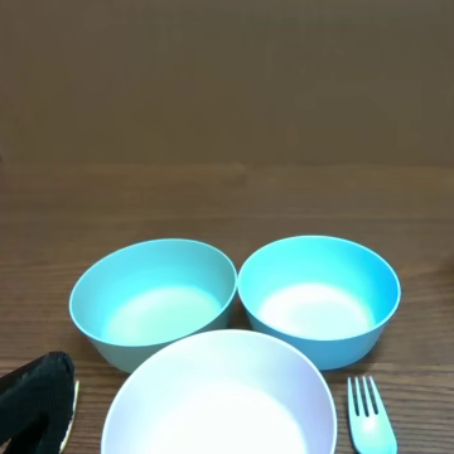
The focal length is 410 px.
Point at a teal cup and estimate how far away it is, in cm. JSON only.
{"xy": [151, 296], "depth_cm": 35.1}
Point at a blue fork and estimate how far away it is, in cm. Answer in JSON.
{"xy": [370, 429], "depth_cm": 24.8}
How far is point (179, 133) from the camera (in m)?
0.587
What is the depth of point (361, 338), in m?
0.267
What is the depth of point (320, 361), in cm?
27.7
